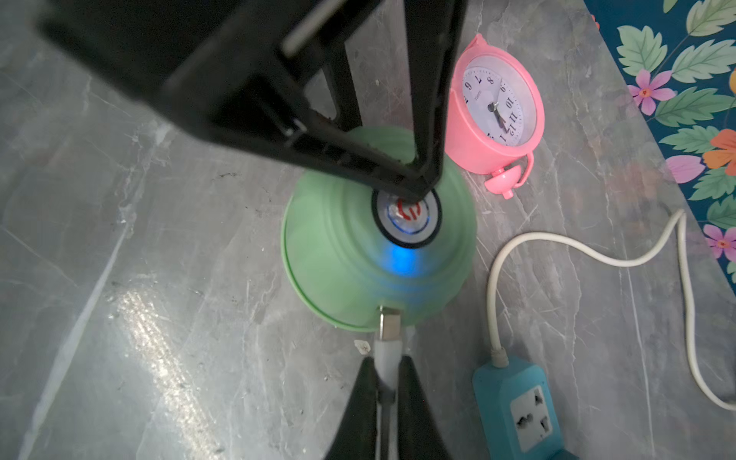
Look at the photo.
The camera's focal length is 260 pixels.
Which is closest to the camera between pixel 253,279 and pixel 574,253?
A. pixel 253,279
B. pixel 574,253

A

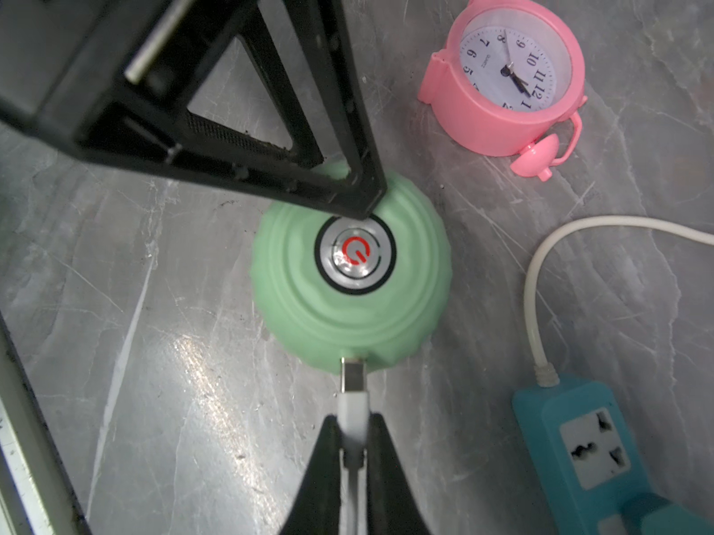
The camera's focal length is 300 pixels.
Which is closest to the camera between pixel 605,227 and pixel 183,498?
A. pixel 605,227
B. pixel 183,498

B

